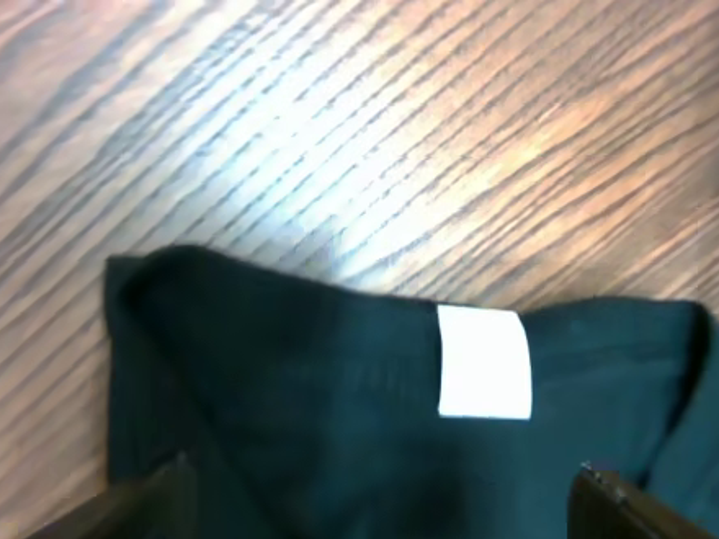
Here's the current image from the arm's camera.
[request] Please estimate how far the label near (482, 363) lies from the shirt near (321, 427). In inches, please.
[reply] 2.3 inches
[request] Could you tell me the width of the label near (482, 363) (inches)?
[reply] 1.2 inches
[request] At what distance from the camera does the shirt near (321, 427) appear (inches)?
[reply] 7.0 inches
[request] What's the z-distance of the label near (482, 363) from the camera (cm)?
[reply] 18.4 centimetres
